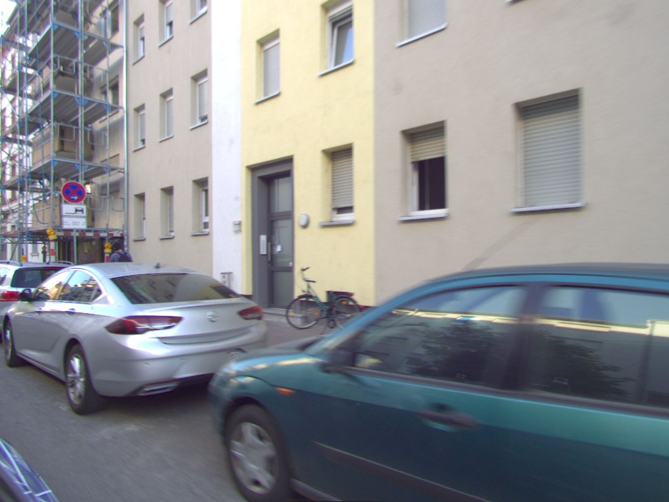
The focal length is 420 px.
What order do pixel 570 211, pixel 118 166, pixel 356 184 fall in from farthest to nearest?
pixel 118 166
pixel 356 184
pixel 570 211

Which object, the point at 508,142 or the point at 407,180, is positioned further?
the point at 407,180

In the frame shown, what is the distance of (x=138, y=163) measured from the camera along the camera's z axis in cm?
1323

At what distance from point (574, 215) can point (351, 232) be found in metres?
3.53

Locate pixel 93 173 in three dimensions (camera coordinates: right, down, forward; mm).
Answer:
(-8368, -2603, 14613)

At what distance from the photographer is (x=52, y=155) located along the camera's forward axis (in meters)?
15.3

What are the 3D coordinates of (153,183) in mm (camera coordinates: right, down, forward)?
(-5429, -1962, 12604)

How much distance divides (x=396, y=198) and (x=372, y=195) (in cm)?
49

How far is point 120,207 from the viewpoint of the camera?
14.6 m

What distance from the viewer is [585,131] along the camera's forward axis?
5.23m

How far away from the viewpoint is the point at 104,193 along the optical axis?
51.5ft

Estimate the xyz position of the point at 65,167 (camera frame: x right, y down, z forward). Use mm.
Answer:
(-8623, -2611, 13478)

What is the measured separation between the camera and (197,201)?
11.2 meters

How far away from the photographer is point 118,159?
14876mm

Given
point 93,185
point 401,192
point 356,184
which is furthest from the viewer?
point 93,185

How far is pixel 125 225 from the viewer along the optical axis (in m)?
13.7

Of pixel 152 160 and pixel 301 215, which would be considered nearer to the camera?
pixel 301 215

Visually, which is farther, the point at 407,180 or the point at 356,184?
the point at 356,184

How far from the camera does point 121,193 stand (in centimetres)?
1459

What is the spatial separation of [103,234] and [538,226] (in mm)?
15258

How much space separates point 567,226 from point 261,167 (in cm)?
637

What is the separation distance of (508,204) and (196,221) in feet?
26.9

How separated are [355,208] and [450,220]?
6.01 ft
